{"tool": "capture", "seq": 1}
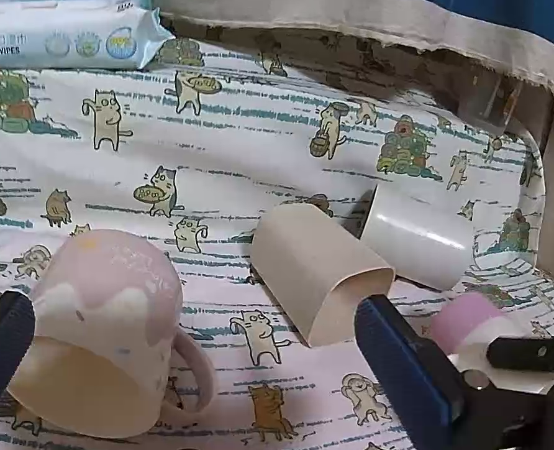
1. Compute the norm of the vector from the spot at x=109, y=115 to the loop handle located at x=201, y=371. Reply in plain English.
The segment joining the spot at x=109, y=115 and the loop handle located at x=201, y=371 has a length of 8 in.
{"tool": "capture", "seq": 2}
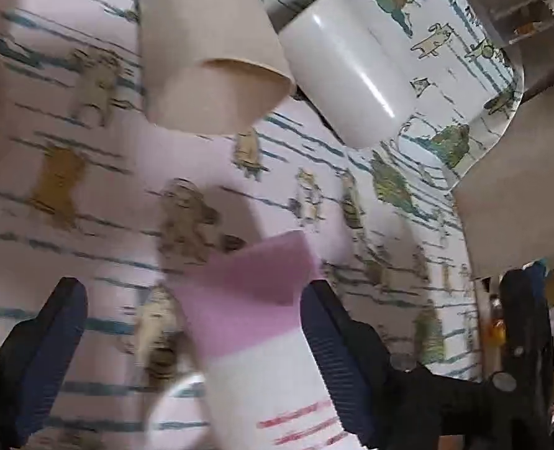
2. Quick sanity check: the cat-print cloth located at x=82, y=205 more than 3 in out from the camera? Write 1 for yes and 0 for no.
1
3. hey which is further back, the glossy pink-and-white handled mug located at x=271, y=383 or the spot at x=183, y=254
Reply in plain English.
For the glossy pink-and-white handled mug located at x=271, y=383 versus the spot at x=183, y=254, the deeper object is the spot at x=183, y=254.
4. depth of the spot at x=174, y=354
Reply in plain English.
Looking through the camera, the spot at x=174, y=354 is about 7 in away.
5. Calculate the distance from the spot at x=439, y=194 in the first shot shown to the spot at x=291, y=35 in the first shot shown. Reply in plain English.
The segment joining the spot at x=439, y=194 in the first shot shown and the spot at x=291, y=35 in the first shot shown has a length of 11 in.
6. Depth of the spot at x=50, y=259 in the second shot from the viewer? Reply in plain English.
From where the picture was taken, the spot at x=50, y=259 in the second shot is about 6 in away.
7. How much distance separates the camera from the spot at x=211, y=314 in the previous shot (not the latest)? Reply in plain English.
The spot at x=211, y=314 in the previous shot (not the latest) sits 11 in from the camera.
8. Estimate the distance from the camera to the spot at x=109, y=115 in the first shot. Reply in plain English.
The distance from the camera to the spot at x=109, y=115 in the first shot is 11 in.
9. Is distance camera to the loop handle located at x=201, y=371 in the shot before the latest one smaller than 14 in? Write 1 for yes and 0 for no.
1
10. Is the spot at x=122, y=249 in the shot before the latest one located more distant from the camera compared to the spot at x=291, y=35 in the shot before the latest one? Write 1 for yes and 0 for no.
0
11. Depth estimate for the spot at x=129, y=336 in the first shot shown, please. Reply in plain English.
Measured from the camera, the spot at x=129, y=336 in the first shot shown is 6 in away.
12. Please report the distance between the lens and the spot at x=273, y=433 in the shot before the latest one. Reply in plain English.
The depth of the spot at x=273, y=433 in the shot before the latest one is 8 in.
